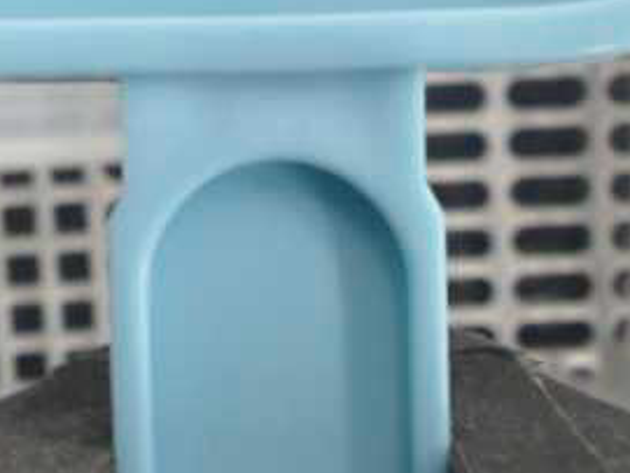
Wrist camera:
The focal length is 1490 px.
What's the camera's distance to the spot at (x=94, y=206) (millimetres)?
419 mm or so.
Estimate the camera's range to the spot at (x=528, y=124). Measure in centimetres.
That's 42.8 cm.
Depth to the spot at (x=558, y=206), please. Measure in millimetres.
It's 436 mm away.
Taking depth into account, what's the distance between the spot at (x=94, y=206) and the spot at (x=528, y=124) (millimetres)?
The distance is about 126 mm.
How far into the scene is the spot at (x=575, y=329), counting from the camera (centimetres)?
Approximately 43.8 cm.
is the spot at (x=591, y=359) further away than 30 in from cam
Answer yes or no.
No
